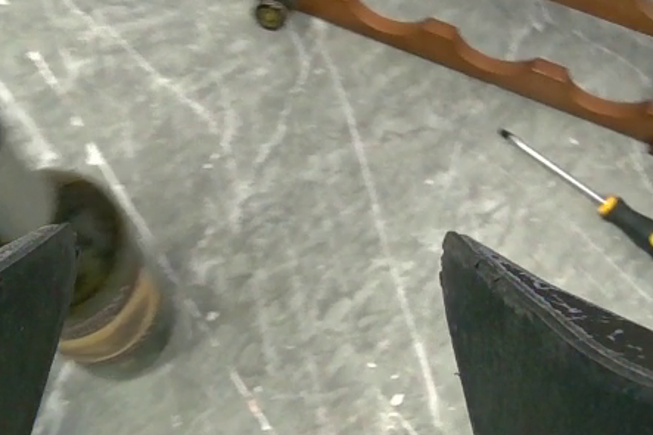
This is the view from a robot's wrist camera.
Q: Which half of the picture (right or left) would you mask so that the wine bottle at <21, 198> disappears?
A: left
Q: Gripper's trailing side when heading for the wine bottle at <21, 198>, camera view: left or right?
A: right
